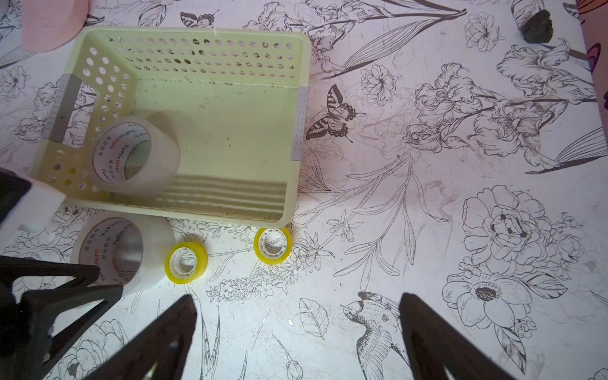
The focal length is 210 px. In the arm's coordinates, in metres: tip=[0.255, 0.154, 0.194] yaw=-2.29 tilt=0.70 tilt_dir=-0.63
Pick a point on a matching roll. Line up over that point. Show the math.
Matching roll: at (165, 161)
Where the gripper would land: (310, 265)
Gap right in the picture ≈ -0.186 m
Gap up in the picture ≈ 0.121 m
Picture right, in the arm's axes = (cos(yaw), sin(yaw)) = (cos(-2.29), sin(-2.29)) = (-0.659, -0.752)
Picture up, in the arm's axes = (-sin(yaw), cos(yaw)) = (0.752, -0.659)
Move = gap right * picture right + gap up * picture up = -0.186 * (-0.659, -0.752) + 0.121 * (0.752, -0.659) = (0.214, 0.060) m
Target = tip + move = (0.255, 0.154) + (0.214, 0.060) = (0.469, 0.214) m
Distance to move = sqrt(0.214^2 + 0.060^2) = 0.222 m
Lined up before moving (within 0.02 m)? 0.222 >= 0.02, so no
